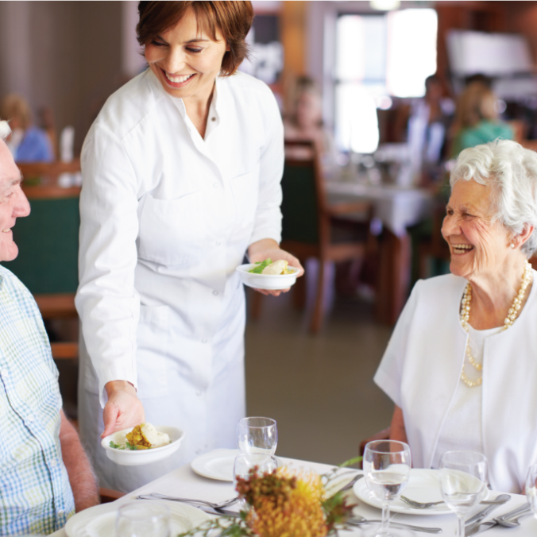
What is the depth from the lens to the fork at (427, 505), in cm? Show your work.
Edge pixels: (401, 499), (510, 499)
True size across the view: about 19.0 cm
Apparent size = 510 - 401 = 109 px
Focal length: about 790 px
Distance = focal length * true size / apparent size = 790 * 19.0 / 109 = 137.7 cm
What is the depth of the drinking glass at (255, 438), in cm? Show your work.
Edge pixels: (237, 436), (277, 436)
True size across the view: about 7.0 cm
Apparent size = 277 - 237 = 40 px
Distance = focal length * true size / apparent size = 790 * 7.0 / 40 = 138.2 cm
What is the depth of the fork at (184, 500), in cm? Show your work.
Edge pixels: (137, 497), (236, 502)
True size across the view: about 17.8 cm
Apparent size = sqrt((236 - 137)^2 + (502 - 497)^2) = 99 px
Distance = focal length * true size / apparent size = 790 * 17.8 / 99 = 142.0 cm
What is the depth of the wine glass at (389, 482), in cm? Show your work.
Edge pixels: (386, 439), (386, 536)
True size across the view: about 14.9 cm
Apparent size = 536 - 439 = 97 px
Distance = focal length * true size / apparent size = 790 * 14.9 / 97 = 121.4 cm
